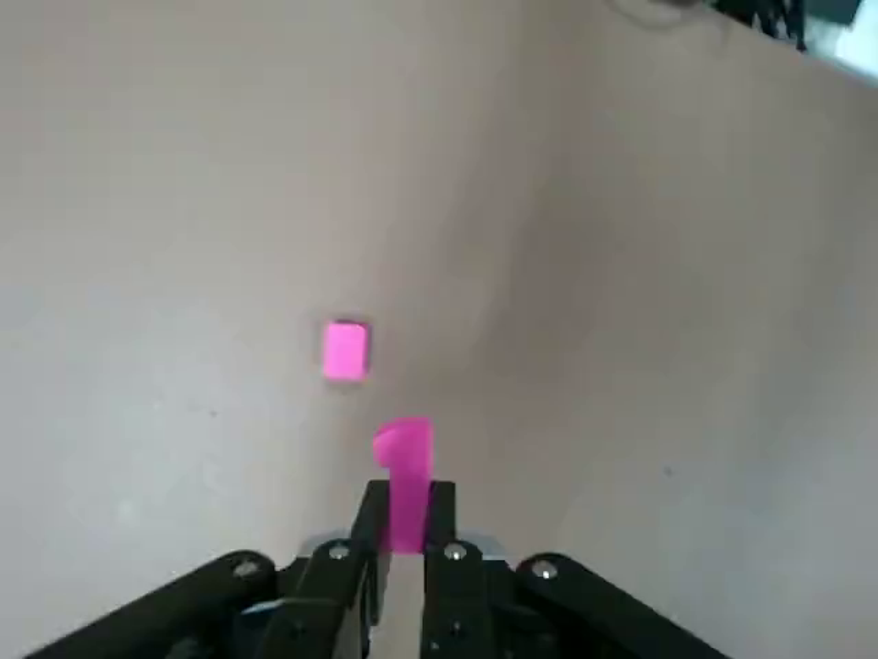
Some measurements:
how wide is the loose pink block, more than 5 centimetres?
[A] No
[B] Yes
A
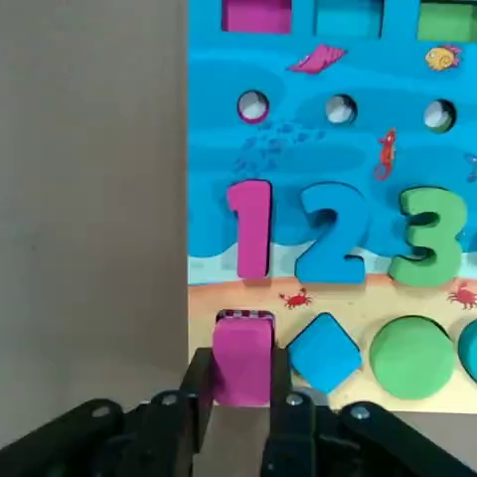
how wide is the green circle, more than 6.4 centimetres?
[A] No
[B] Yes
A
